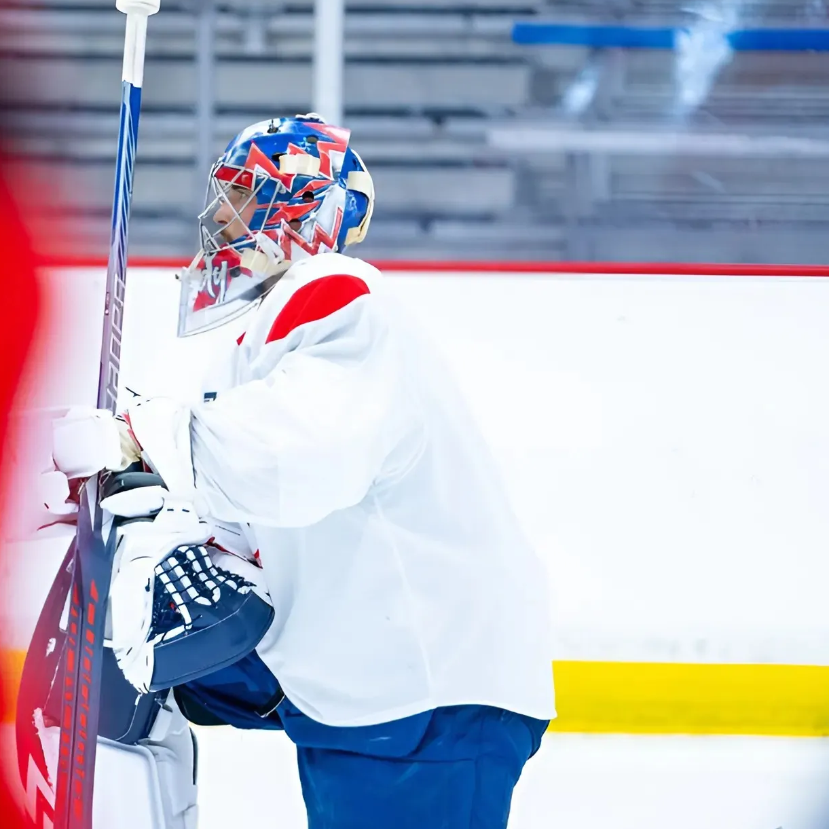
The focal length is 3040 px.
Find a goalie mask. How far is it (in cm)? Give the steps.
Pixel: (271, 214)
Edge pixels: (180, 334), (345, 128)
Size in the image = √((345 − 180)² + (334 − 128)²) = 264 px
Actual size ≈ 36.7 cm
Depth = focal length × actual size ÷ size in the image = 3040 × 36.7 ÷ 264 = 422.6 cm
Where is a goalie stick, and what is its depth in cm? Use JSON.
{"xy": [83, 635], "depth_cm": 415.0}
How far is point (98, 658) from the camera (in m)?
4.105
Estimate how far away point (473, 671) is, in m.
4.136
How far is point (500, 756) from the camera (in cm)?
417.8
